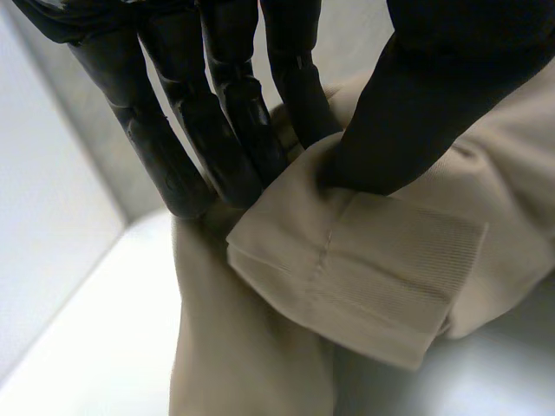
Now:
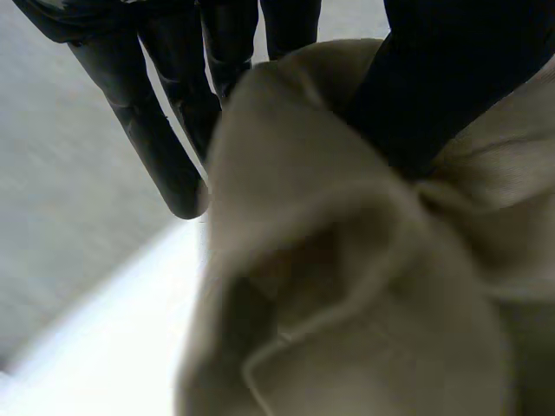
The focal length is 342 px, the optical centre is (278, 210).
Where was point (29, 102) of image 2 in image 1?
out of view
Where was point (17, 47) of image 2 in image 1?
out of view
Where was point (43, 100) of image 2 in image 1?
out of view
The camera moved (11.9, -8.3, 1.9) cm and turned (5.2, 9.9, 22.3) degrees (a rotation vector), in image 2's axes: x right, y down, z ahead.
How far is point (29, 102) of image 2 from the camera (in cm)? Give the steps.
In image 1: out of view, so can't triangulate
Depth by eye ≈ 52.0 cm
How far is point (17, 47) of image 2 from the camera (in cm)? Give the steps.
In image 1: out of view, so can't triangulate
Depth by eye ≈ 49.9 cm
